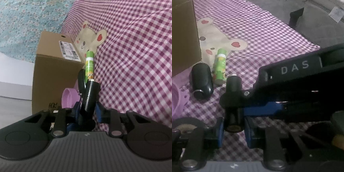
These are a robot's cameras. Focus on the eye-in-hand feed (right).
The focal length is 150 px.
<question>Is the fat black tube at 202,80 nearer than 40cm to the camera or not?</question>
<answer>Yes</answer>
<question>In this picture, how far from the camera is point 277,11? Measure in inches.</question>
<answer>55in</answer>
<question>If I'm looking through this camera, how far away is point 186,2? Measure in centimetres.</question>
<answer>14cm</answer>
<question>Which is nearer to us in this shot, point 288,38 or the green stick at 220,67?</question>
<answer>The green stick at 220,67</answer>
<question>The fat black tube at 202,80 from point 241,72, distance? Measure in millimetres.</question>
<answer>66mm</answer>
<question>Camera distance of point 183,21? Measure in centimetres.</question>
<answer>16cm</answer>
